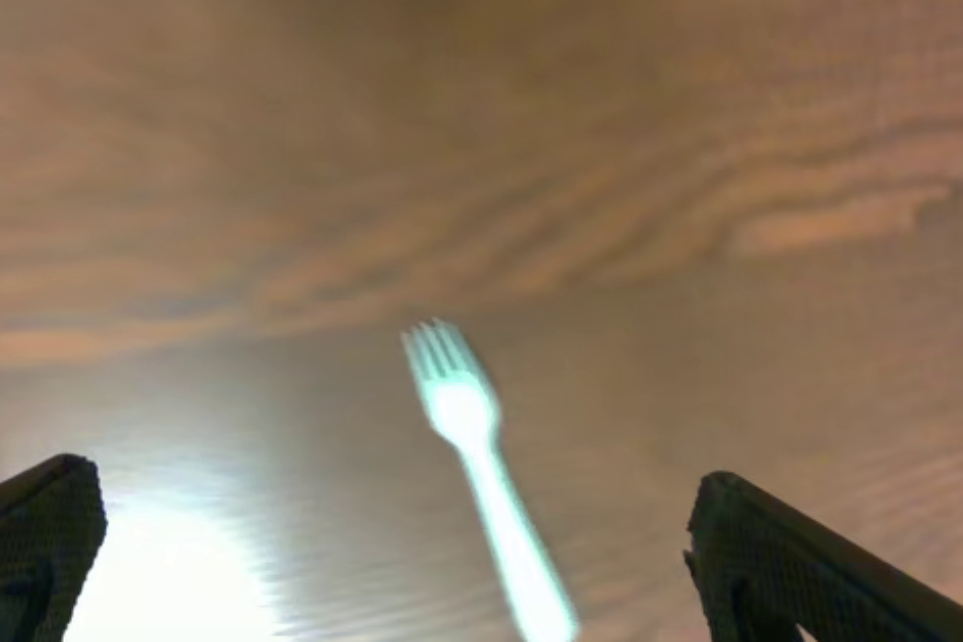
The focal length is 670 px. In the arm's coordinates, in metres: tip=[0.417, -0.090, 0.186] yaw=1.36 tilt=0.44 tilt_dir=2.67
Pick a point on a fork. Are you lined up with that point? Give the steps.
Fork: pixel (452, 385)
Going straight down, the gripper lands at: (335, 351)
Offset right in the picture ≈ 0.051 m
Offset up in the picture ≈ -0.015 m
Picture right, in the arm's axes = (cos(yaw), sin(yaw)) = (cos(1.36), sin(1.36)) = (0.209, 0.978)
Picture up, in the arm's axes = (-sin(yaw), cos(yaw)) = (-0.978, 0.209)
Move = offset right × picture right + offset up × picture up = 0.051 × (0.209, 0.978) + (-0.015) × (-0.978, 0.209) = (0.025, 0.047) m
Target = tip + move = (0.417, -0.090) + (0.025, 0.047) = (0.442, -0.043) m
Length of the move = √(0.025² + 0.047²) = 0.053 m
Lined up (within 0.02 m)? 0.053 ≥ 0.02, so no
